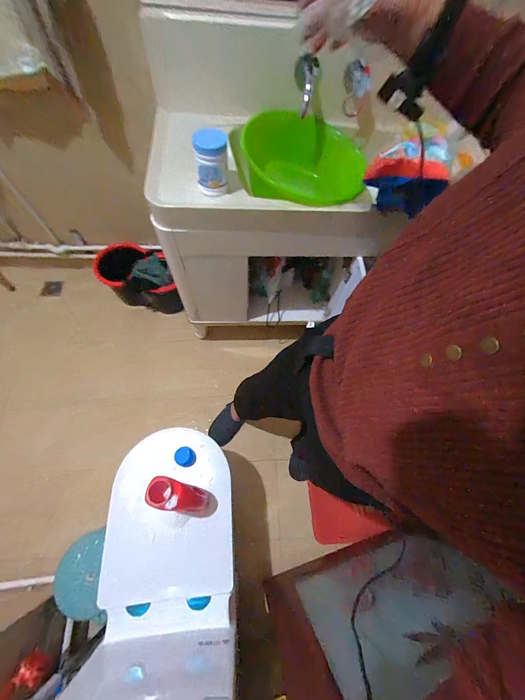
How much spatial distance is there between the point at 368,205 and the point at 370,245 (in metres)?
0.12

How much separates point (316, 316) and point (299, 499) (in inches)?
32.15

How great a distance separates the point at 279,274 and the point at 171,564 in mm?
1014

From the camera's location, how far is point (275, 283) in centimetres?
114.8

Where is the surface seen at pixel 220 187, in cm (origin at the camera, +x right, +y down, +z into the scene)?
(-10.7, -41.0, 68.7)

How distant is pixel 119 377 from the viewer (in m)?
1.31

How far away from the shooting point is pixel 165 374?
4.481 ft

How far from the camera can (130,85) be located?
0.84 metres

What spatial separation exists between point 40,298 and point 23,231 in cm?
32.6

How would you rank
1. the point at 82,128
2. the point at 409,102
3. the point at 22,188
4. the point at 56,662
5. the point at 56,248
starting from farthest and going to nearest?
the point at 56,248 → the point at 22,188 → the point at 82,128 → the point at 56,662 → the point at 409,102

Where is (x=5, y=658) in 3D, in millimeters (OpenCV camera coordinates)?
(-628, 754, 666)

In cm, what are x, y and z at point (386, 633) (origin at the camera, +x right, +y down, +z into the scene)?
(25.6, 58.9, 56.5)

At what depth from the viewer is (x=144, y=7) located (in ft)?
2.10

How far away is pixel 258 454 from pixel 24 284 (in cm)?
150.2

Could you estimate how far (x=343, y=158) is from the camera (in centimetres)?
93.1

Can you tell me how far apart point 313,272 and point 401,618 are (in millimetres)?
1045

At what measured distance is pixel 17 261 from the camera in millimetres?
1389

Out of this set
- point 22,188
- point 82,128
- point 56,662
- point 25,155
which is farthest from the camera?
point 22,188

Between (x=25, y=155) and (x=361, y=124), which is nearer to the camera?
(x=361, y=124)

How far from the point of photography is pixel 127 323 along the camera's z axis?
1.43 metres

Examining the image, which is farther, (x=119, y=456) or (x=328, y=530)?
(x=119, y=456)

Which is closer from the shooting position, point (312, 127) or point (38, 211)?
point (312, 127)

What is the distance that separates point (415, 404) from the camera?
0.36 meters
